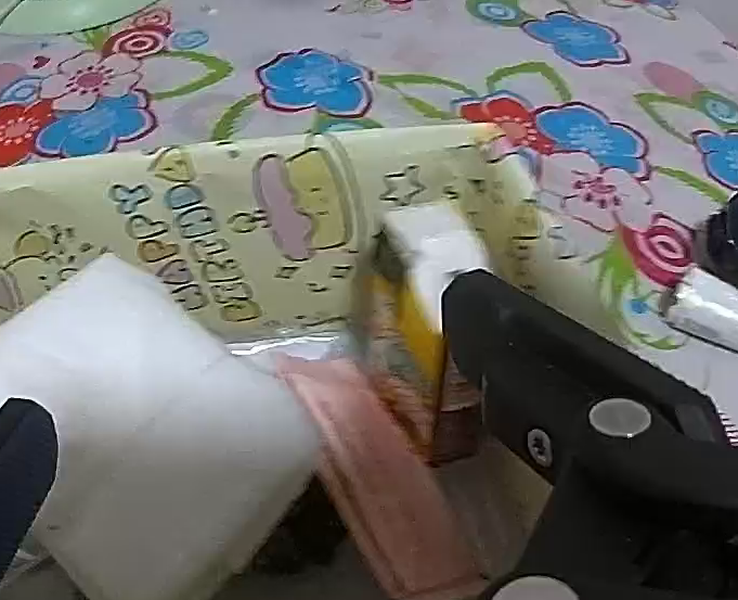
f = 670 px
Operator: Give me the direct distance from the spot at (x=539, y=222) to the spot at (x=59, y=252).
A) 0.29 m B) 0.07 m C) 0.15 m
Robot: C)
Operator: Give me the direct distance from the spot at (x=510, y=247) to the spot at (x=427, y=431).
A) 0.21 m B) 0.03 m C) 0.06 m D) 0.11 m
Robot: C)
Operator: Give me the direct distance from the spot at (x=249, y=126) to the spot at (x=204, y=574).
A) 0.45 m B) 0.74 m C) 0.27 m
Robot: C)
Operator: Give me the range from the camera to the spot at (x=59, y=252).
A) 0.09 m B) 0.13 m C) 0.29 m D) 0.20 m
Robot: D)
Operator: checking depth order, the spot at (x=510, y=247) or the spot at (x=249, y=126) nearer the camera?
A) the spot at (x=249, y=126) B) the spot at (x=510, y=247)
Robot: B)
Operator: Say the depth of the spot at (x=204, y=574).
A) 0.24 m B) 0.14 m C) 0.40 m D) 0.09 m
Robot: B)
